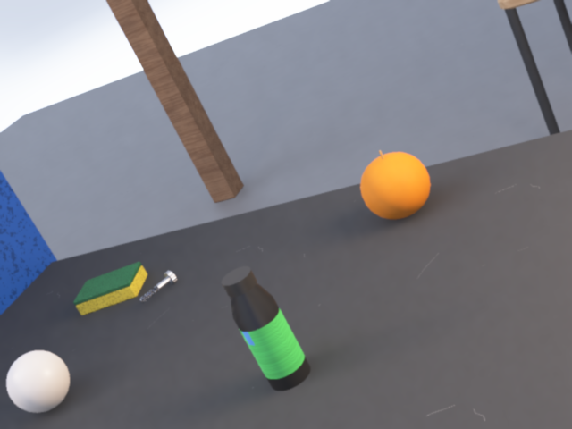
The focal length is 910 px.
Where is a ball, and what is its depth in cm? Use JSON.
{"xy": [37, 382], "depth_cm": 100.6}
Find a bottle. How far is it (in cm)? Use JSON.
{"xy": [265, 331], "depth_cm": 83.8}
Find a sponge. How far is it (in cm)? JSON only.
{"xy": [111, 289], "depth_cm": 121.9}
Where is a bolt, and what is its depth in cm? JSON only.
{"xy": [159, 286], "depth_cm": 118.8}
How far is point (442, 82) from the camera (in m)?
3.41
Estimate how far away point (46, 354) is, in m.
1.03
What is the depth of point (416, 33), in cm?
415.1
